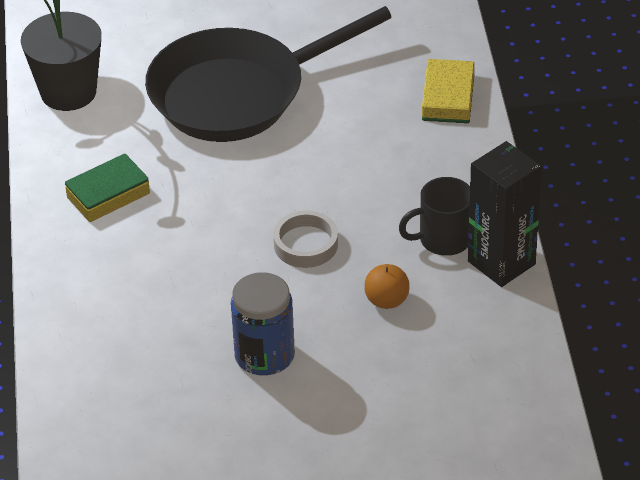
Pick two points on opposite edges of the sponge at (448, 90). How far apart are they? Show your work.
Physical span ~ 7.3 cm
Endpoints: (424, 89), (472, 92)
Span in the image = sqrt((472 - 424)**2 + (92 - 89)**2) = 48 px
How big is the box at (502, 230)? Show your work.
Physical span ~ 21.3 cm
Endpoints: (499, 285), (507, 141)
Span in the image = sqrt((507 - 499)**2 + (285 - 141)**2) = 144 px
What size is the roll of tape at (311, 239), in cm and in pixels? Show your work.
Physical span ~ 9.1 cm
Endpoints: (274, 239), (337, 239)
Span in the image = 337 - 274 = 63 px
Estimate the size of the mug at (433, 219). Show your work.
Physical span ~ 10.6 cm
Endpoints: (433, 252), (435, 178)
Span in the image = sqrt((435 - 433)**2 + (252 - 178)**2) = 74 px
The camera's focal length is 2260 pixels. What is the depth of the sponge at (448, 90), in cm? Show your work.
Depth = focal length * physical span / span in the image = 2260 * 7.3 / 48 = 343.7 cm
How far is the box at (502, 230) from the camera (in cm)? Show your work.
Depth = focal length * physical span / span in the image = 2260 * 21.3 / 144 = 334.3 cm
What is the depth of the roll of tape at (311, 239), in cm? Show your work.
Depth = focal length * physical span / span in the image = 2260 * 9.1 / 63 = 326.4 cm
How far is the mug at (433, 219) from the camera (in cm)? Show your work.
Depth = focal length * physical span / span in the image = 2260 * 10.6 / 74 = 323.7 cm
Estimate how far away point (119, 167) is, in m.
3.351
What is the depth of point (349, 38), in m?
3.522
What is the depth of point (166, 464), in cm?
299.3
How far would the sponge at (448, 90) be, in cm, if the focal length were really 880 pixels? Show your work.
Depth = focal length * physical span / span in the image = 880 * 7.3 / 48 = 133.8 cm
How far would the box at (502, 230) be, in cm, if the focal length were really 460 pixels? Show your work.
Depth = focal length * physical span / span in the image = 460 * 21.3 / 144 = 68.0 cm
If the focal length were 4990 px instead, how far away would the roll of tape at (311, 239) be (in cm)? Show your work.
Depth = focal length * physical span / span in the image = 4990 * 9.1 / 63 = 720.8 cm
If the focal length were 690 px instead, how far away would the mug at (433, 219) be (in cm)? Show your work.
Depth = focal length * physical span / span in the image = 690 * 10.6 / 74 = 98.8 cm
